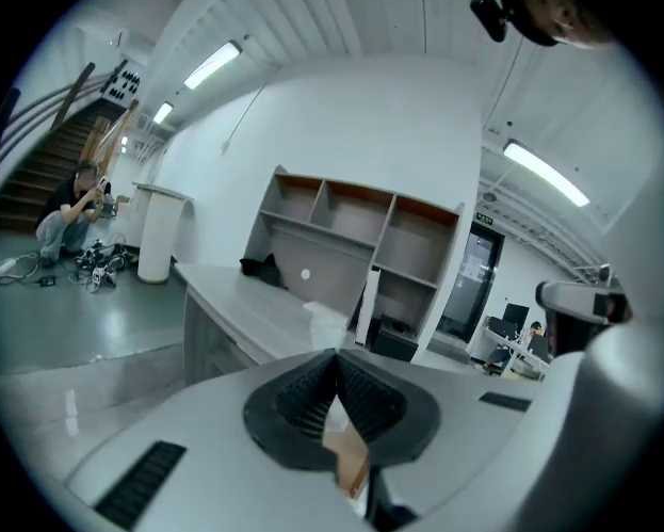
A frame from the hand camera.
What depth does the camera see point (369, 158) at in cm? I'd say 71.7 centimetres.
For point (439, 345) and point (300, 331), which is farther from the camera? I'd go with point (439, 345).
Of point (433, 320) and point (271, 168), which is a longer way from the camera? Point (271, 168) is further.
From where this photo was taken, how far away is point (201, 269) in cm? Looks like 61.0 centimetres.
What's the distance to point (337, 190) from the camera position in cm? I'd say 69.9 centimetres.
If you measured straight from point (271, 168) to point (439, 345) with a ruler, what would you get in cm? Somewhere around 341.4 centimetres.
